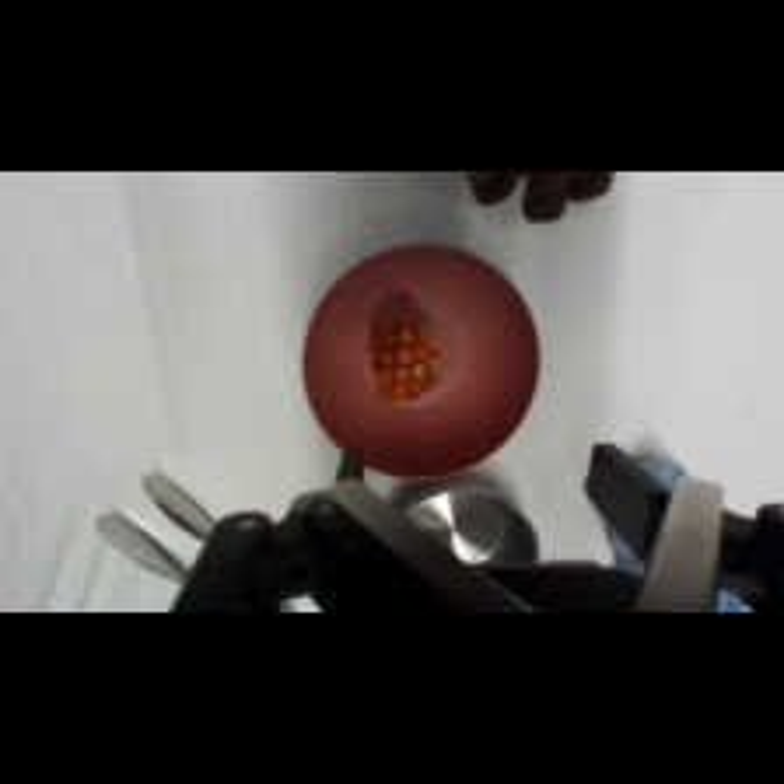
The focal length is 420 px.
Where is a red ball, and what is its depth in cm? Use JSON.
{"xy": [404, 351], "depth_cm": 35.2}
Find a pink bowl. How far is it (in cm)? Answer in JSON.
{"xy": [334, 393], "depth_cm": 33.7}
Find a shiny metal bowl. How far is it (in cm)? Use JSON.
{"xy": [460, 516], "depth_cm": 39.7}
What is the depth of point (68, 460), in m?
0.380
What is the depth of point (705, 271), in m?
0.350
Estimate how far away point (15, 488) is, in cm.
38.5
